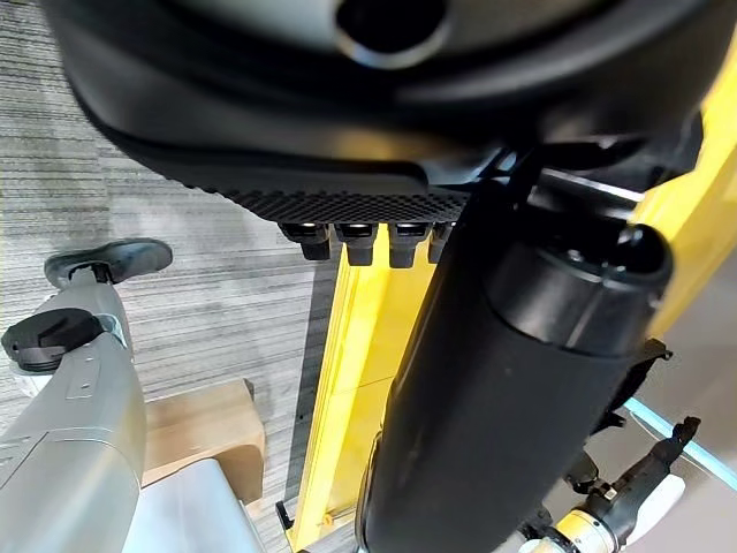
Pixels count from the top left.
How far from the camera would you say point (314, 477) is?
39.4 inches

How far does point (44, 460) lie from the point of view of this shot?
8.7 inches

Does point (518, 419) lie beyond 1.3 inches of the camera? Return a boolean.
true

Can you tell if point (196, 346) is more than 70 inches away from the camera? Return a boolean.
false

how far point (518, 419) from point (142, 288)
30.4 inches

